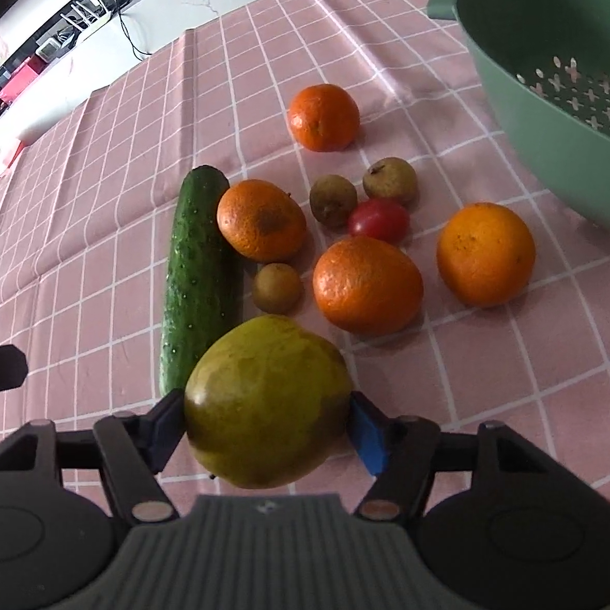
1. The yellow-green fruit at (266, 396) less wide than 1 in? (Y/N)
N
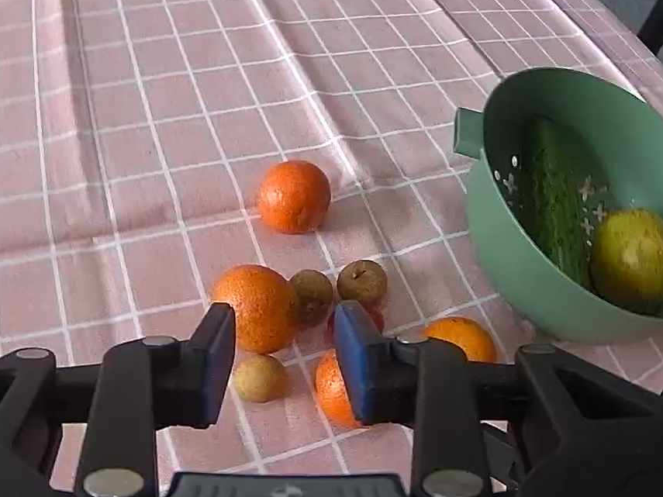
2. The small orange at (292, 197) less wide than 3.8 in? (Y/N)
Y
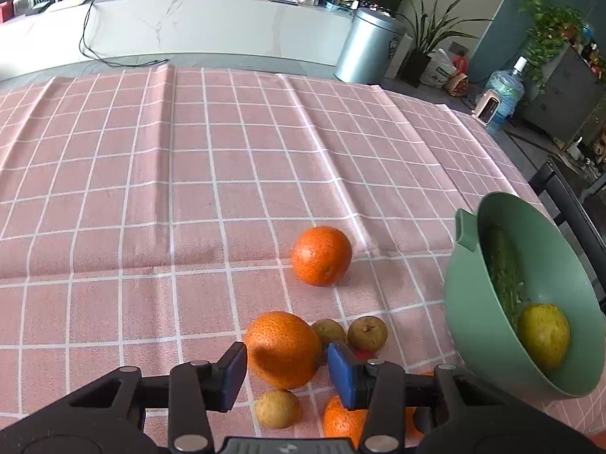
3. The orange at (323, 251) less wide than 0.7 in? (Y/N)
N
